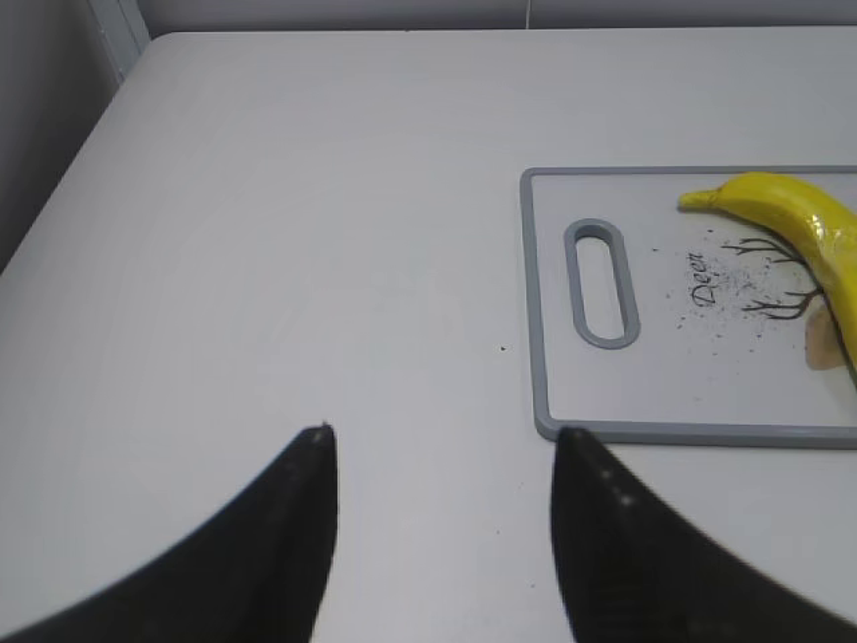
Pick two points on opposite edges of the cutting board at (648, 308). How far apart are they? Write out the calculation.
Physical size ≈ 17.8 cm
Opposite edges: (528, 308), (818, 308)
Apparent size = 818 − 528 = 290 px
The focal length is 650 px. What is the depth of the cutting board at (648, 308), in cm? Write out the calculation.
Distance = focal length × physical size ÷ apparent size = 650 × 17.8 ÷ 290 = 39.9 cm
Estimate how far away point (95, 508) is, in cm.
35.2
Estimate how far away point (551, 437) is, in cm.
36.6
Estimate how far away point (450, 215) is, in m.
0.48
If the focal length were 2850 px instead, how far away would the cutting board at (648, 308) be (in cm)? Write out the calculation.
Distance = focal length × physical size ÷ apparent size = 2850 × 17.8 ÷ 290 = 174.9 cm
